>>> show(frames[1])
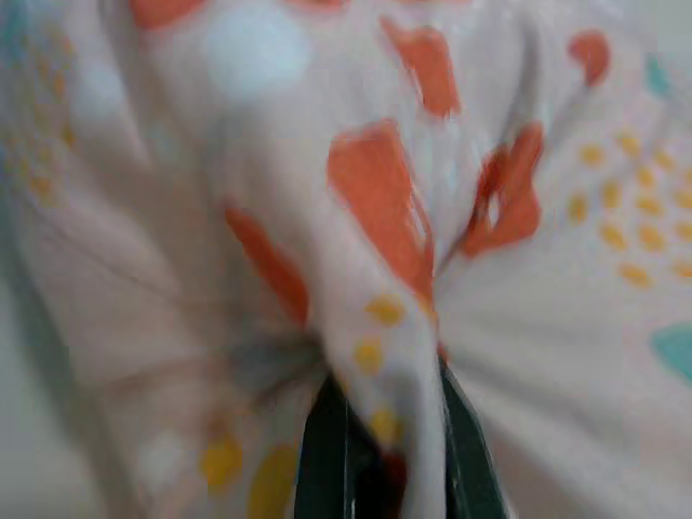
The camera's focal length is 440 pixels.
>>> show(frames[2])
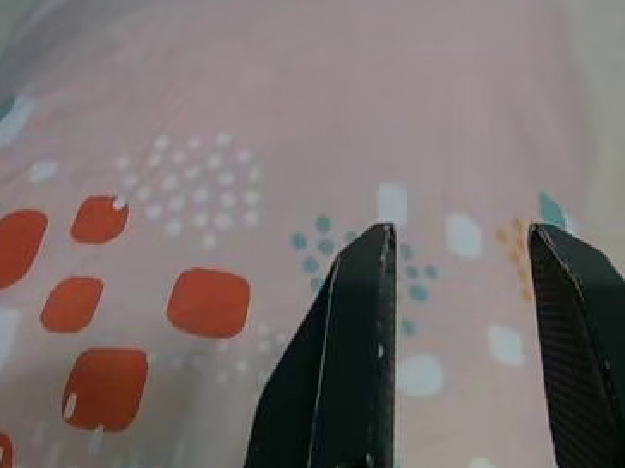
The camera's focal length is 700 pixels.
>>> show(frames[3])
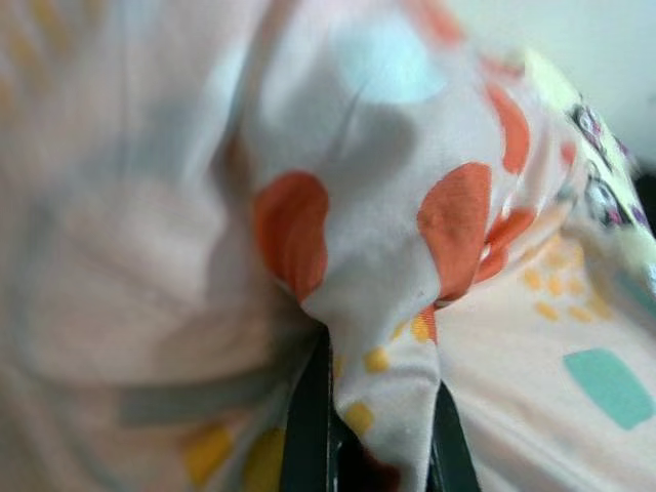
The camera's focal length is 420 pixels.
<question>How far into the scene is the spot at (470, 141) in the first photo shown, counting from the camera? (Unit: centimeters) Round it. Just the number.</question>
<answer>11</answer>
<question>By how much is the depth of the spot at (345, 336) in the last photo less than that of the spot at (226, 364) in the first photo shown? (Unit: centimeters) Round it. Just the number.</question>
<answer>3</answer>
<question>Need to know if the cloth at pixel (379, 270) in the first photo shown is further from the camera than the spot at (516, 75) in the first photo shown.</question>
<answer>Nope.</answer>
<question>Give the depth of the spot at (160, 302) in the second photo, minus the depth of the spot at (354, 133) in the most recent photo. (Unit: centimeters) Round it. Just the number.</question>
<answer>19</answer>
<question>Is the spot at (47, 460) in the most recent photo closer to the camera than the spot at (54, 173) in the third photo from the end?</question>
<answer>Yep.</answer>
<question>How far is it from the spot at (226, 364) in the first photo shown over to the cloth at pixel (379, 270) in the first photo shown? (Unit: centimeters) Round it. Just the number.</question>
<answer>5</answer>
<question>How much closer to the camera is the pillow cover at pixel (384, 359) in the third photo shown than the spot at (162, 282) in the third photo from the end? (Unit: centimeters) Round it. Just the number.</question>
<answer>3</answer>
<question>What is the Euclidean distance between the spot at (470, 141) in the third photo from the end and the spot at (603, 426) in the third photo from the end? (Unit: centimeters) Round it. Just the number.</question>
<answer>7</answer>
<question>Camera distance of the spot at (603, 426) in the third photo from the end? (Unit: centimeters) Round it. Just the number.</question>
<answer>9</answer>
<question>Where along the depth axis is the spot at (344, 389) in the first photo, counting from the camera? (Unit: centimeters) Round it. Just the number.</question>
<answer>7</answer>
